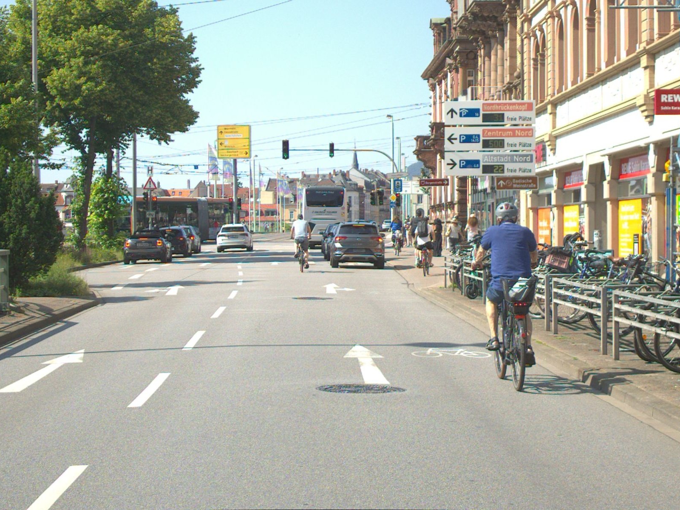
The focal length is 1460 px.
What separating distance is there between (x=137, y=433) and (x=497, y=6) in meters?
45.9

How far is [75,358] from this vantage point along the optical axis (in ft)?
58.5

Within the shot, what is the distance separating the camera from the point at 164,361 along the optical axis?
55.9 feet

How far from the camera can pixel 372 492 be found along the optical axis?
858 cm

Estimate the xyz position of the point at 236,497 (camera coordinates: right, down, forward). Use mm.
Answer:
(-602, 1397, 8438)

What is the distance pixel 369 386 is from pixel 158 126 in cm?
4863

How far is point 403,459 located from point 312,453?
2.38 ft

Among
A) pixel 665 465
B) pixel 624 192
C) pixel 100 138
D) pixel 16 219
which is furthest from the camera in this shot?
pixel 100 138

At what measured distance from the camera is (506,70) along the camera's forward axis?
2322 inches

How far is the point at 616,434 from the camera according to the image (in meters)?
11.0

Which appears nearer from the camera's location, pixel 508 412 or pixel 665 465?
pixel 665 465

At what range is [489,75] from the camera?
216 ft

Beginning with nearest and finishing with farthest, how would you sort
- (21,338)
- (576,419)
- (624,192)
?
1. (576,419)
2. (21,338)
3. (624,192)

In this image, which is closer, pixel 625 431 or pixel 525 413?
pixel 625 431

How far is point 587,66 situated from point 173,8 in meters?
22.6

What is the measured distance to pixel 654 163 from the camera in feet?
112

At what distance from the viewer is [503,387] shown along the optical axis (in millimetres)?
14069

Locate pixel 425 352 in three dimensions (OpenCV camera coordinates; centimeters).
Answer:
(104, 118, 1767)

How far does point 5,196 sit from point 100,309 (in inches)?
162

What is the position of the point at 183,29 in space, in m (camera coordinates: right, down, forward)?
(-6.12, -8.73, 56.72)

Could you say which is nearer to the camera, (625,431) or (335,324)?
(625,431)

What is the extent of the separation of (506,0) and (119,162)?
22237 millimetres

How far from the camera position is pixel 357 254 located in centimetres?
4900
